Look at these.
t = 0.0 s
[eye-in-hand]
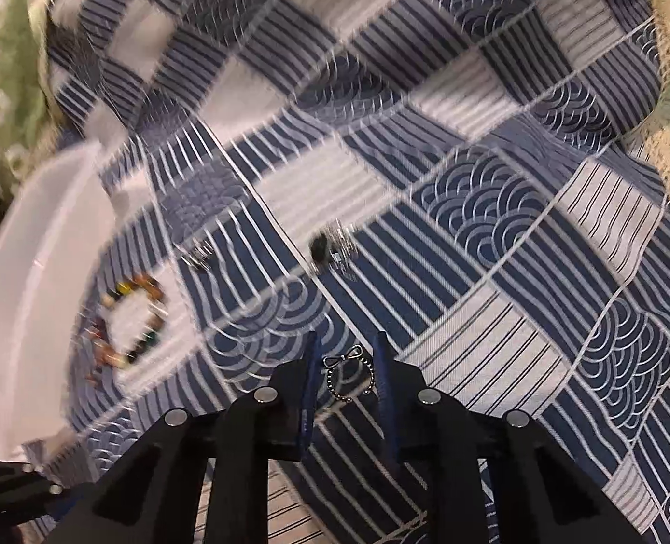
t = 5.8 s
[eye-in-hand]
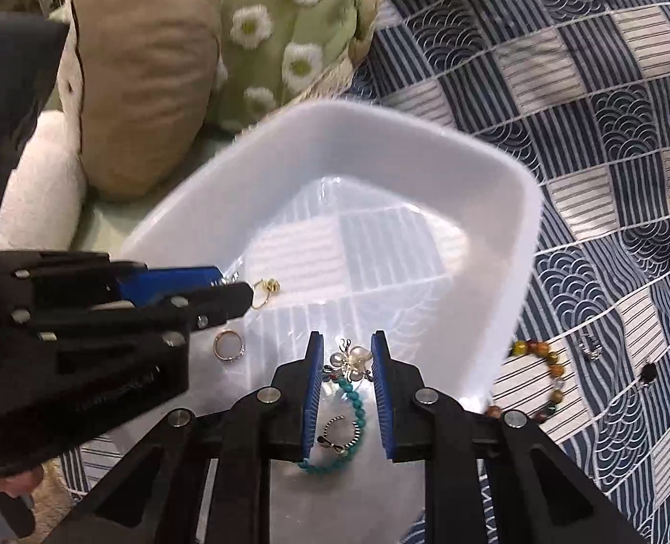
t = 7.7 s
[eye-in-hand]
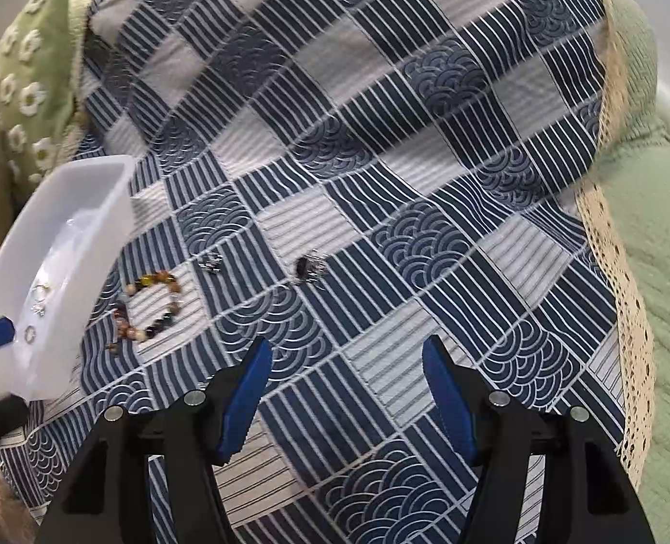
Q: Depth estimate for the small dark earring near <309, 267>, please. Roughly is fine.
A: The small dark earring near <309, 267> sits about 24 cm away.
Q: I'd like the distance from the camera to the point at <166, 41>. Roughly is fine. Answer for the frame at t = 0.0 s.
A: The depth is 18 cm.
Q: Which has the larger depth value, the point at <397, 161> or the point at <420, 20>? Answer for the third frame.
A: It's the point at <397, 161>.
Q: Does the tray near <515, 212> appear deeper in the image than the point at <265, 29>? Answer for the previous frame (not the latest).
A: no
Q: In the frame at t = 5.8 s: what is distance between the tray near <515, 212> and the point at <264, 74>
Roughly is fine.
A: Approximately 24 cm.
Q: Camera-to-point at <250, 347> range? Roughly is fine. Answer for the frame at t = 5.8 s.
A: Roughly 19 cm from the viewpoint.
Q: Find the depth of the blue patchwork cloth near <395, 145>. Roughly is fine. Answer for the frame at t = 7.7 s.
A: The depth is 29 cm.
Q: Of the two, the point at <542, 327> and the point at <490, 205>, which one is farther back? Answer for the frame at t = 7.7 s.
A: The point at <490, 205>, it's more distant.
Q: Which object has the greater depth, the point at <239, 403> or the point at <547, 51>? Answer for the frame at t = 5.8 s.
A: The point at <547, 51>, by depth.
